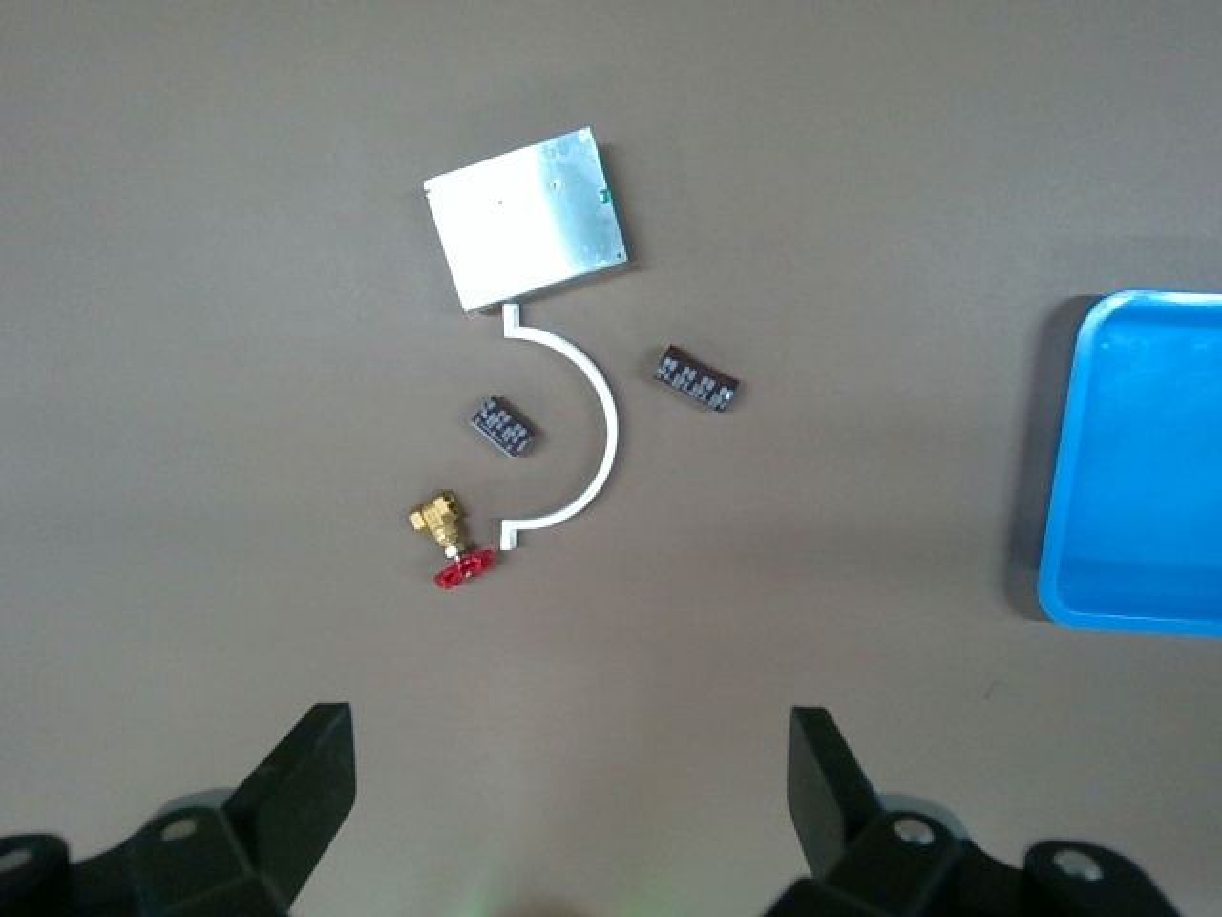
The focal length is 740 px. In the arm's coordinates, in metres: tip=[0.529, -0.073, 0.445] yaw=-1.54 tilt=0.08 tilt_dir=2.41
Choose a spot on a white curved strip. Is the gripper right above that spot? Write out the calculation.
White curved strip: at (516, 333)
Spot straight below the gripper: (634, 462)
Offset right in the image ≈ -0.090 m
Offset up in the image ≈ 0.106 m
Image right, in the arm's axes = (cos(yaw), sin(yaw)) = (cos(-1.54), sin(-1.54)) = (0.031, -1.000)
Image up, in the arm's axes = (-sin(yaw), cos(yaw)) = (1.000, 0.031)
Move = offset right × image right + offset up × image up = -0.090 × (0.031, -1.000) + 0.106 × (1.000, 0.031) = (0.103, 0.093) m
New position = tip + move = (0.529, -0.073) + (0.103, 0.093) = (0.632, 0.020) m
Length of the move = √(0.103² + 0.093²) = 0.139 m
Lined up (within 0.02 m)? 0.139 ≥ 0.02, so no
